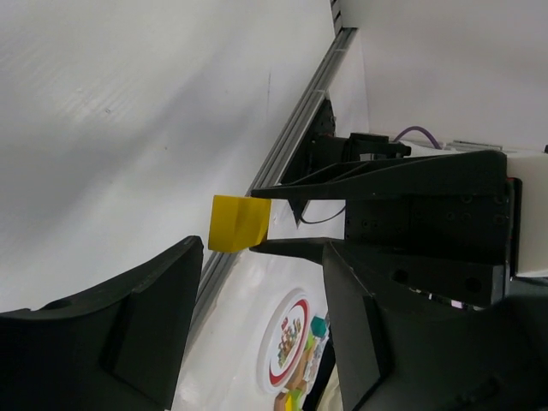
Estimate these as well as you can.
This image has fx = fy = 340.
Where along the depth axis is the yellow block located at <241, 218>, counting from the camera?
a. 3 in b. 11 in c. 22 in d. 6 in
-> d. 6 in
